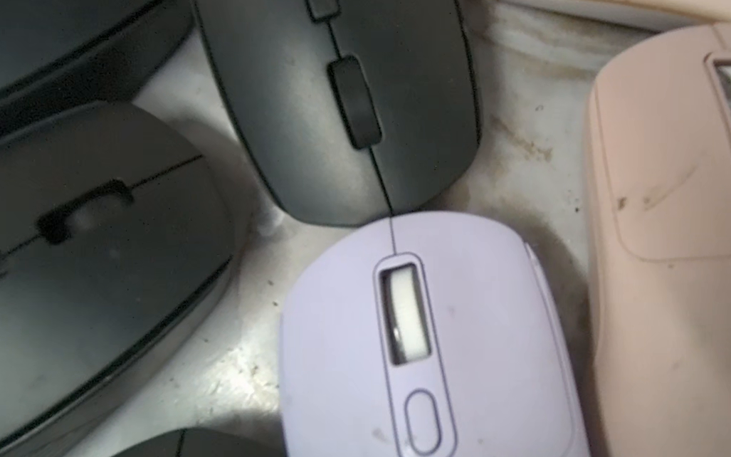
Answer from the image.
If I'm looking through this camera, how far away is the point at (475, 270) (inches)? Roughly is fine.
4 inches
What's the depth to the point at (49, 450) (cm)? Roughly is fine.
12 centimetres
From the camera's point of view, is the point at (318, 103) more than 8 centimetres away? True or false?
true
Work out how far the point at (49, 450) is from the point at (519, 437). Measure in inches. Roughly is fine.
4 inches
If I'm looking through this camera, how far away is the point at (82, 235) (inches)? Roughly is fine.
5 inches
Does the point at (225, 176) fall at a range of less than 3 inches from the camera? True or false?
false
